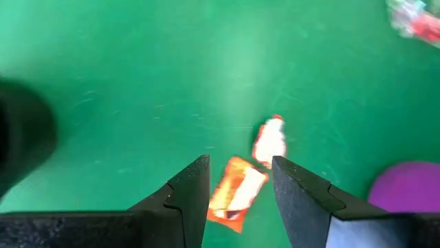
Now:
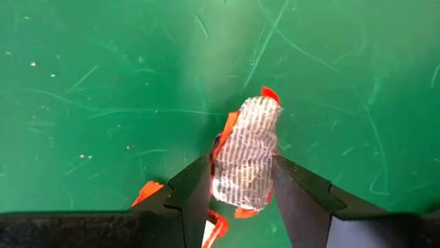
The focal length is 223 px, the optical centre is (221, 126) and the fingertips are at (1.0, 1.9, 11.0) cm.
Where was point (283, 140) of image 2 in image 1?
[290, 137]
